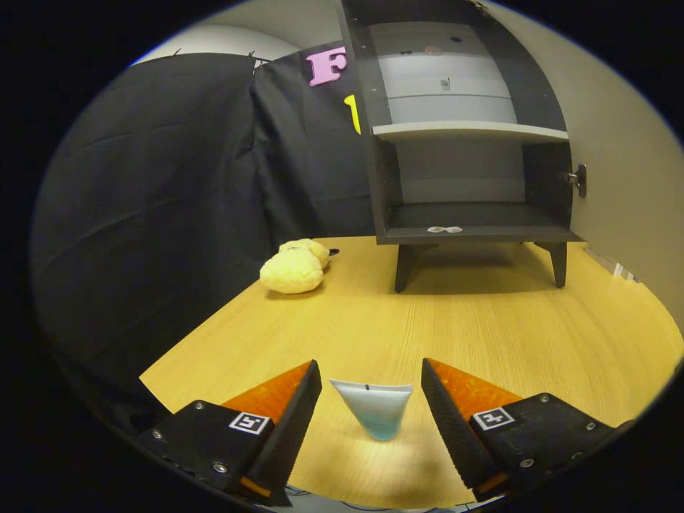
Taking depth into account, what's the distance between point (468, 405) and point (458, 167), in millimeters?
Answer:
approx. 598 mm
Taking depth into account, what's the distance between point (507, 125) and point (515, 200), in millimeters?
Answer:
approx. 324 mm
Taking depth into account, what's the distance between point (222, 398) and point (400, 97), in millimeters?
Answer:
approx. 817 mm
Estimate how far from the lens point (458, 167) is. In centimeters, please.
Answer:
approx. 50.0 cm
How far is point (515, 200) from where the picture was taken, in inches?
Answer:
approx. 18.9 in
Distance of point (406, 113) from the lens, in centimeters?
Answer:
approx. 49.8 cm
